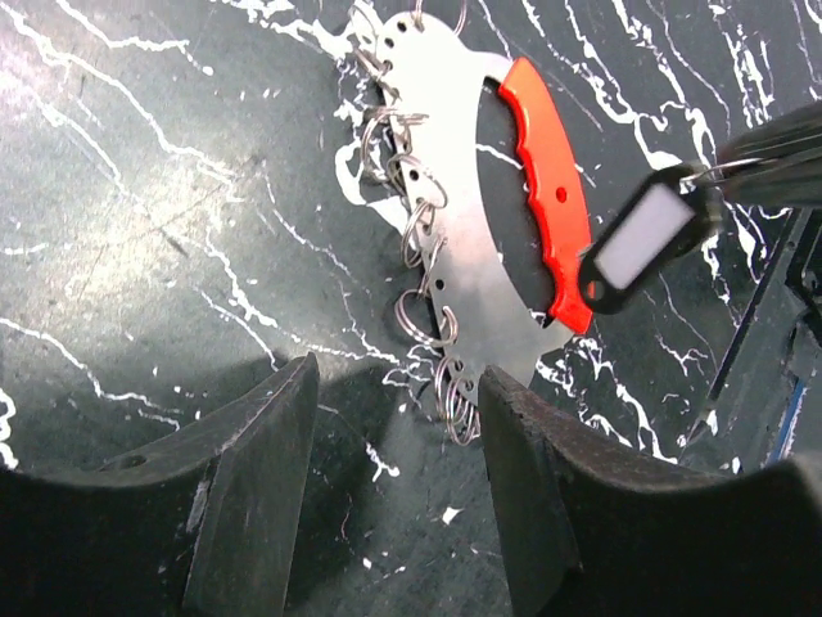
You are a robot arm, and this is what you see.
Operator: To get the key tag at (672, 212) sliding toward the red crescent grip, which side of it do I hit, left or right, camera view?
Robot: Right.
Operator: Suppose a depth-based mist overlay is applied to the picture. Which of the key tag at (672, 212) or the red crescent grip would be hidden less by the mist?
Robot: The key tag.
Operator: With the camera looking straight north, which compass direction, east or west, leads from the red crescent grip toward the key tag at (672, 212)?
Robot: East.
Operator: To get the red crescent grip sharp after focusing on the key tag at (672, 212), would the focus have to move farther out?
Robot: Yes.
